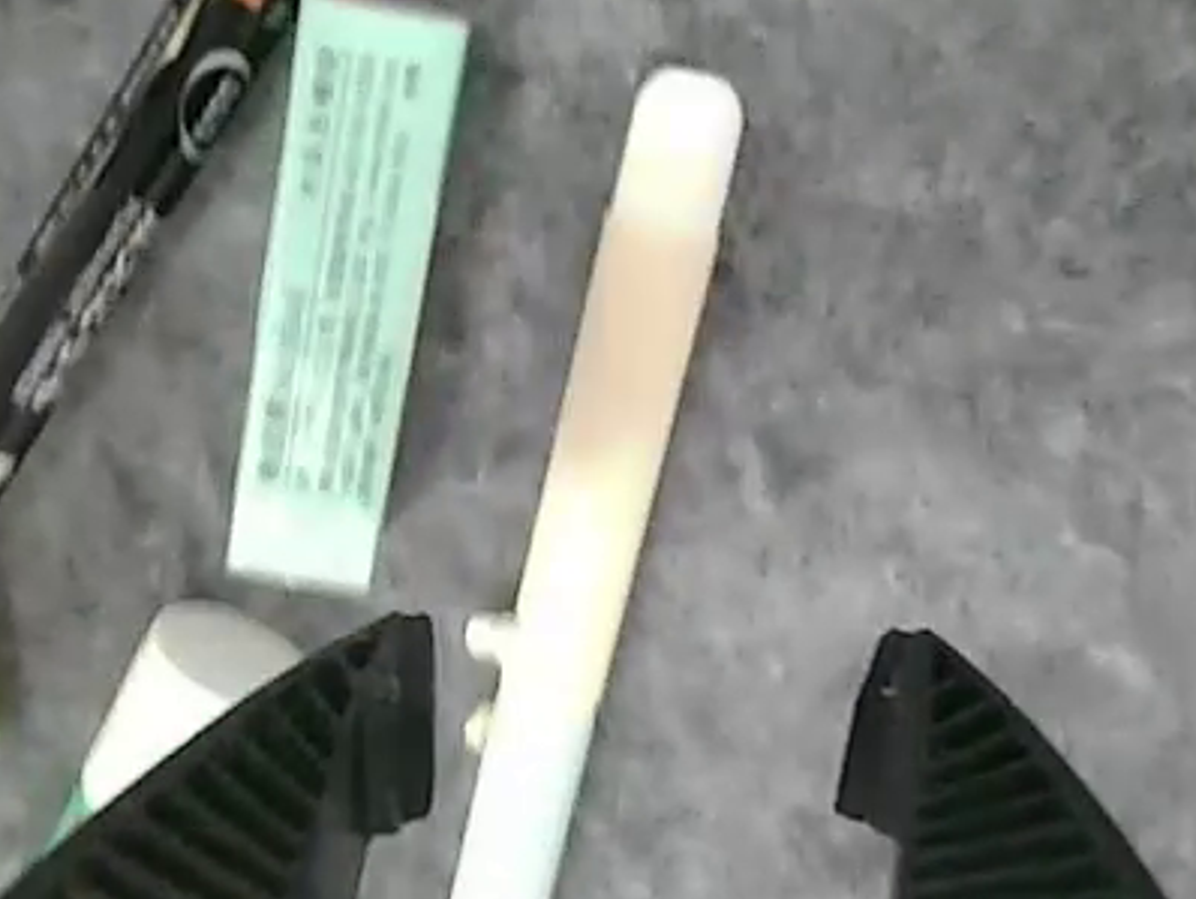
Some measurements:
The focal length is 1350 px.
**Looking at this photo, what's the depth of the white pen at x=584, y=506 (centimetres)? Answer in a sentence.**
The range from the camera to the white pen at x=584, y=506 is 14.8 centimetres.

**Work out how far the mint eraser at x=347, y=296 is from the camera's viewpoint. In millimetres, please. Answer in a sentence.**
Along the camera's viewing axis, the mint eraser at x=347, y=296 is 139 millimetres out.

